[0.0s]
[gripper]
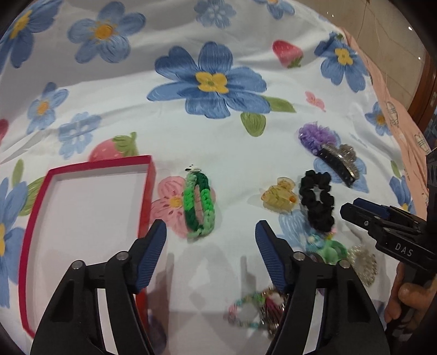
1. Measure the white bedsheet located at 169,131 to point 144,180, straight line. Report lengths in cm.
About 9.3 centimetres.
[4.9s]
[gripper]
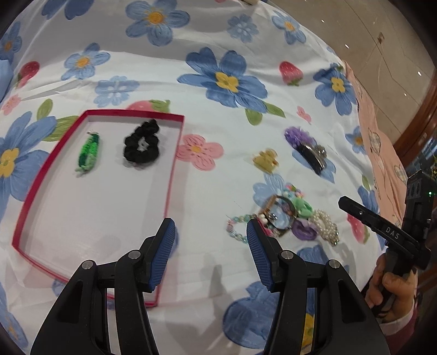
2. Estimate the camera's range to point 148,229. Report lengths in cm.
About 18.4 centimetres.
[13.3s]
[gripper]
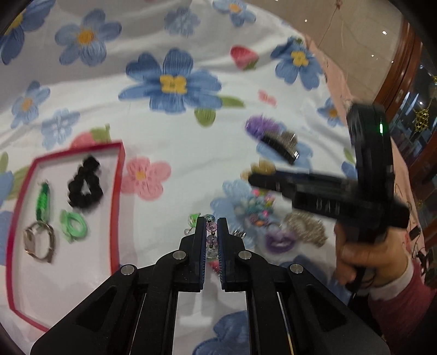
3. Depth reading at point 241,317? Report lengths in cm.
About 12.7 centimetres.
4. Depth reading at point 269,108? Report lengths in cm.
About 47.5 centimetres.
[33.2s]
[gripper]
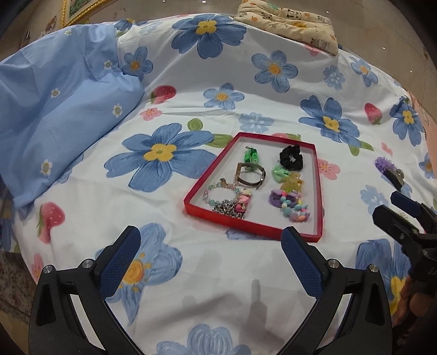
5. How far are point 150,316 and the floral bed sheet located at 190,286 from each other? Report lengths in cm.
About 5.5 centimetres.
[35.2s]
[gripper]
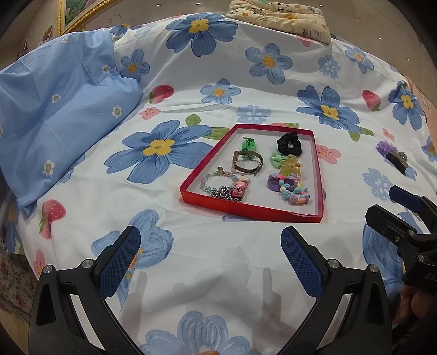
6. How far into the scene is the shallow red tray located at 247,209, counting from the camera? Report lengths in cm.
About 21.6 centimetres.
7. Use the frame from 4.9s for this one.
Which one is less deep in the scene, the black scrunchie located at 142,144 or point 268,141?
The black scrunchie located at 142,144.
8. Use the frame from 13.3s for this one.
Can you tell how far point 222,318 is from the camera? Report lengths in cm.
About 13.4 centimetres.
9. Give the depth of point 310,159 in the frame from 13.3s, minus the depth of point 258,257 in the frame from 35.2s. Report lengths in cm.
22.2 centimetres.
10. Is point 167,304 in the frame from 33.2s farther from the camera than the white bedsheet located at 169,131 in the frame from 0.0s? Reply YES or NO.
NO.
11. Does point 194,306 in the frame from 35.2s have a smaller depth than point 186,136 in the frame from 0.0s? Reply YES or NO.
YES.
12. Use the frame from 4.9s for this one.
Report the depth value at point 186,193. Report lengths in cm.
About 22.7 centimetres.
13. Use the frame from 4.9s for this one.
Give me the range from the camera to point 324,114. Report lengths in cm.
About 53.7 centimetres.
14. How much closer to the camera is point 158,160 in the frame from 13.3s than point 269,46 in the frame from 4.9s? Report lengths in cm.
16.4 centimetres.
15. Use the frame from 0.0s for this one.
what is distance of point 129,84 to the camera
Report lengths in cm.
About 30.1 centimetres.
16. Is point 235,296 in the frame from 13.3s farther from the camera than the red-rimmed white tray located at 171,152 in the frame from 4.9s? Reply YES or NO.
NO.
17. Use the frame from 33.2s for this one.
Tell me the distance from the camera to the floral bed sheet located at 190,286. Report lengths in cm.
About 13.6 centimetres.
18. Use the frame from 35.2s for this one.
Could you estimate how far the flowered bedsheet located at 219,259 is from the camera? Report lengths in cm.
About 13.8 centimetres.
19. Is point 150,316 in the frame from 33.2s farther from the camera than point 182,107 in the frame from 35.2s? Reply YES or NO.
NO.
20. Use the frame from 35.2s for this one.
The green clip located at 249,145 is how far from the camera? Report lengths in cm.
About 37.9 centimetres.
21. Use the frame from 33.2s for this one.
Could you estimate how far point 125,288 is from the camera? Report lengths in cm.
About 13.7 centimetres.
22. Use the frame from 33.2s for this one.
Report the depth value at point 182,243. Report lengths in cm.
About 17.6 centimetres.
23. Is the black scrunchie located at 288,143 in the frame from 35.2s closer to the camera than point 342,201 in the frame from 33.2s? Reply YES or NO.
NO.
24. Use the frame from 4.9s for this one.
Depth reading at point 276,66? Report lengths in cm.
About 48.3 centimetres.
